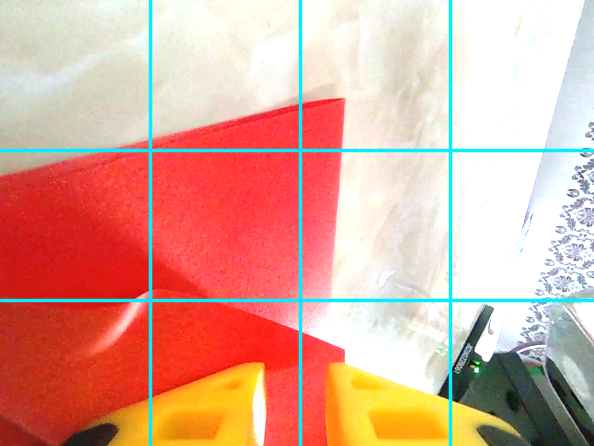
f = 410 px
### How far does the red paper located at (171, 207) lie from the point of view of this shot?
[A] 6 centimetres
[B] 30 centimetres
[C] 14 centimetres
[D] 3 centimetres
A

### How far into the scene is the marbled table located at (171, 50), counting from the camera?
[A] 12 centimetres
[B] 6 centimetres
B

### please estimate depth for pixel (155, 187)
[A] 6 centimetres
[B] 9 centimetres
A

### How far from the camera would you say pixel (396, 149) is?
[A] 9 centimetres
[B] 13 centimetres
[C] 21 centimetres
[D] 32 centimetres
B

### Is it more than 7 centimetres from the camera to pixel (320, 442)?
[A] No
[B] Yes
B

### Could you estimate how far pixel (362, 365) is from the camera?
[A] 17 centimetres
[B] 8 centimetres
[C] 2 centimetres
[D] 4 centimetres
A

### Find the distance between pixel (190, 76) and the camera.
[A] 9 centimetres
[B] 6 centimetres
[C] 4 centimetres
B

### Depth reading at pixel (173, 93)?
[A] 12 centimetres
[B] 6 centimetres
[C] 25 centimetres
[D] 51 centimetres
B

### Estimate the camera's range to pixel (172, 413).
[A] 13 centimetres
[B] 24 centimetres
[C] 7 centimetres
C

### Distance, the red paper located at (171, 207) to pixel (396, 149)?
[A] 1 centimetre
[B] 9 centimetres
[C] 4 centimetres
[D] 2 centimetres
B

